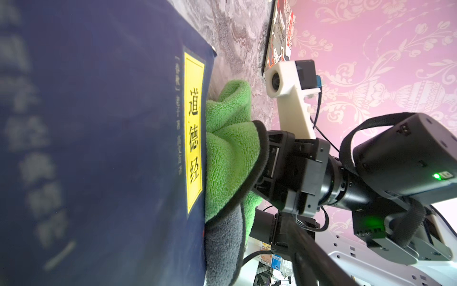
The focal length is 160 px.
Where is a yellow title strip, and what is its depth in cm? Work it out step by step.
Position in the image: (194, 148)
Opposite edges: (193, 204), (194, 58)
Span in the image = √((194 − 193)² + (204 − 58)²) = 146 px
Real span ≈ 9.6 cm
Distance = focal length × real span / span in the image = 160 × 9.6 / 146 = 10.5 cm
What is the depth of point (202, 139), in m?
0.127
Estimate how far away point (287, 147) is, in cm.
15.8
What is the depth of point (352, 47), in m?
0.485
